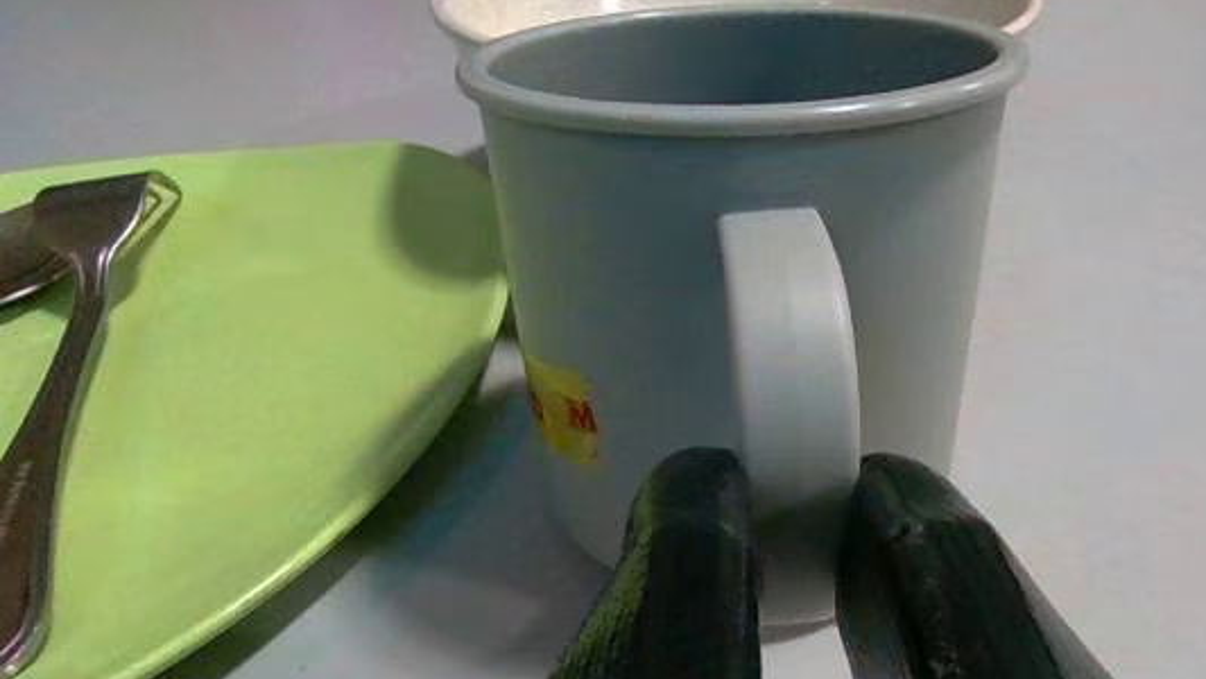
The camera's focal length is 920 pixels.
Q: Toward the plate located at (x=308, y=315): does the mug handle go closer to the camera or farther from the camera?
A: Farther.
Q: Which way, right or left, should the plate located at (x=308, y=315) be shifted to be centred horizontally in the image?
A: Right.
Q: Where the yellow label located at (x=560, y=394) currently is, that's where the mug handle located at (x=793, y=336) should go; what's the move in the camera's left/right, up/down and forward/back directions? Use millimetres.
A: Left: 34 mm, then down: 4 mm, then forward: 59 mm.
